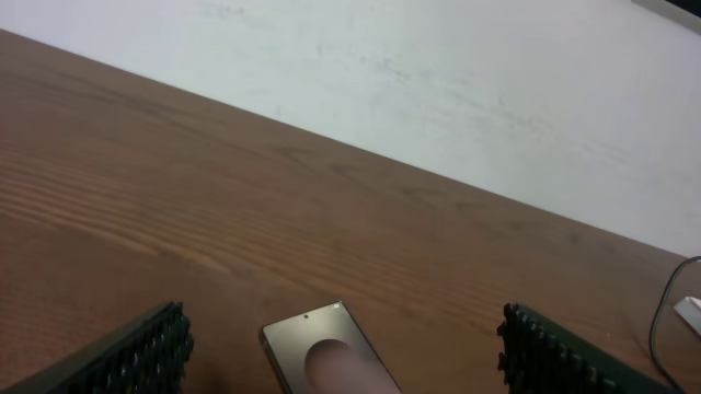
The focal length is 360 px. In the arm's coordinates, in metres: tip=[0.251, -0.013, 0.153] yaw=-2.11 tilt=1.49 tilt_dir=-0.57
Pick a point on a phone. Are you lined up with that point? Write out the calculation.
Phone: at (322, 356)
Spot straight below the gripper: below the image
Gap right in the image ≈ 0.033 m
Gap up in the image ≈ 0.098 m
Image right, in the arm's axes = (cos(yaw), sin(yaw)) = (cos(-2.11), sin(-2.11)) = (-0.513, -0.858)
Image up, in the arm's axes = (-sin(yaw), cos(yaw)) = (0.858, -0.513)
Move = gap right × image right + gap up × image up = 0.033 × (-0.513, -0.858) + 0.098 × (0.858, -0.513) = (0.067, -0.079) m
Goal = tip + move = (0.251, -0.013) + (0.067, -0.079) = (0.318, -0.092) m
Distance to move = √(0.067² + (-0.079)²) = 0.104 m
Lined up (within 0.02 m)? 0.104 ≥ 0.02, so no
